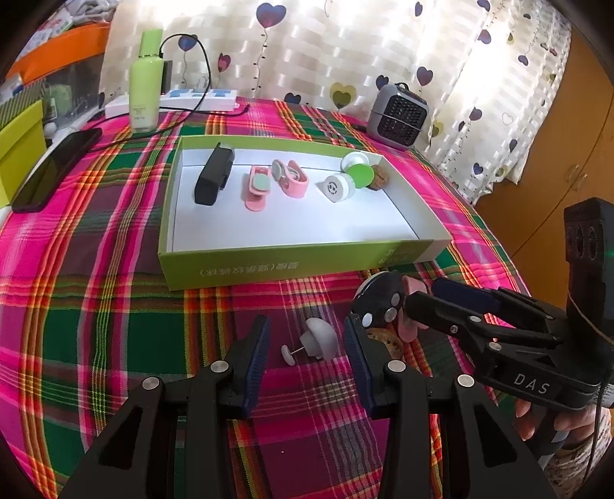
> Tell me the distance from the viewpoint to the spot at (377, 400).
About 6.5 cm.
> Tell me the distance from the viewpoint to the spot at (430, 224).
About 22.2 cm.
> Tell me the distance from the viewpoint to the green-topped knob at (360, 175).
About 24.3 cm.
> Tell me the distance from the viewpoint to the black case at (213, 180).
About 16.3 cm.
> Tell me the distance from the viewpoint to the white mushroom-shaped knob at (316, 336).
About 11.6 cm.
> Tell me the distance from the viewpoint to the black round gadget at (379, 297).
About 14.0 cm.
